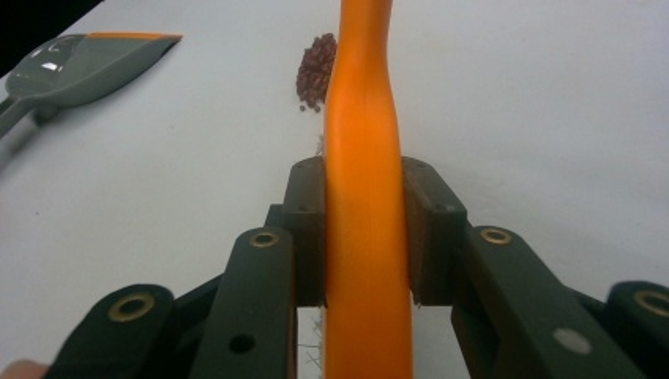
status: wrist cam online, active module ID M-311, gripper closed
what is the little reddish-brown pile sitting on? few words a white surface
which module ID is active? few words M-311
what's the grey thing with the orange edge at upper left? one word dustpan
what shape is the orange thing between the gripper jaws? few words long and narrow, slightly curved
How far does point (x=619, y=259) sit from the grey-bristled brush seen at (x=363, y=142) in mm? Roughly 149 mm.
